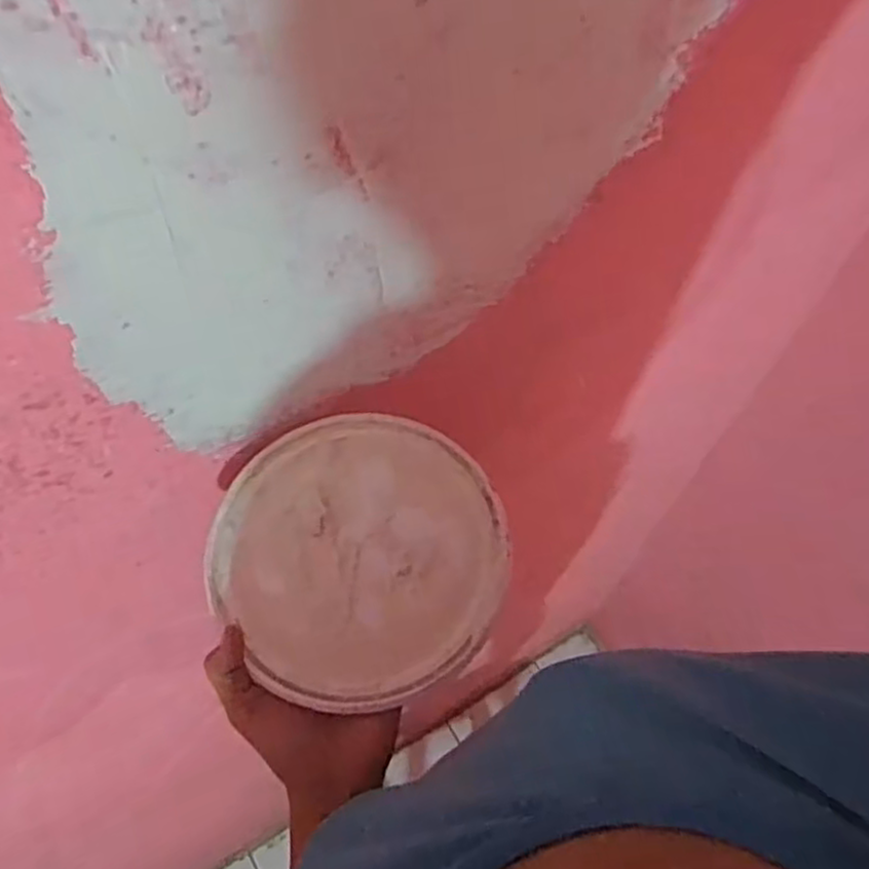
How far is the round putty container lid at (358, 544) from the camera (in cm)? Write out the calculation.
Edge pixels: (205, 563), (509, 563)
Real span ≈ 18.4 cm
Span in the image = 509 - 205 = 304 px
Focal length ≈ 760 px
Depth = focal length · real span / span in the image = 760 · 18.4 / 304 = 46.0 cm
